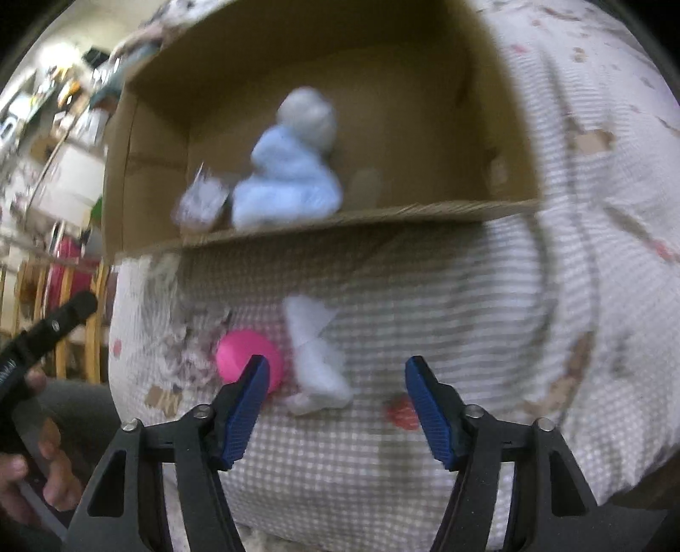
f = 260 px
How far does the pink ball lie from the point of view of this shot?
15.1 cm
Along the viewing direction, how far away is the open cardboard box at pixel [140, 170]?
17.4 cm
What is the depth value of the surface at [402, 495]?
11.8 cm
depth from camera for the surface at [162, 437]
6.3 cm
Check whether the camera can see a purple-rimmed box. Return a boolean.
false
From the light-blue plush toy at pixel [289, 178], how far is the surface at [447, 147]?
11.2 cm
